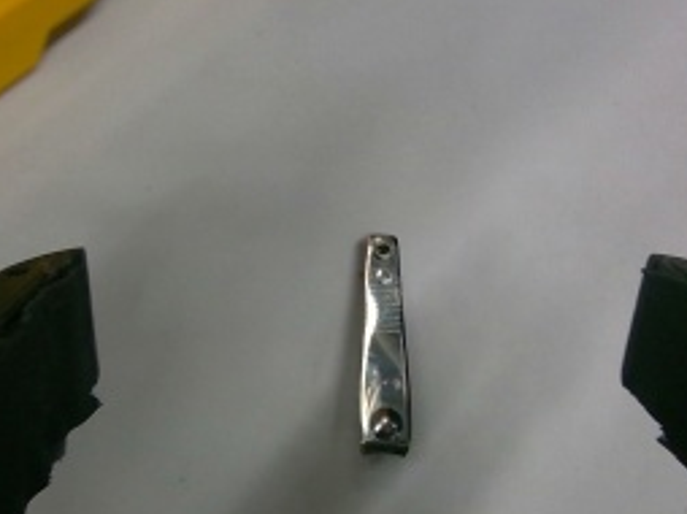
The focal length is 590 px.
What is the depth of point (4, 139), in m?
0.170
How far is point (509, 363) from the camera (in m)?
0.153
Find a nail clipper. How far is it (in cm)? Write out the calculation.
Location: (385, 342)
Edges: (385, 236), (385, 450)
Size in pixels = 450 - 236 = 214 px
True size ≈ 5.5 cm
Depth = focal length * true size / size in pixels = 590 * 5.5 / 214 = 15.2 cm
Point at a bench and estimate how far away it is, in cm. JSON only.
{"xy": [545, 96], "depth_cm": 18.3}
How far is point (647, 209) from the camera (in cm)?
17.1
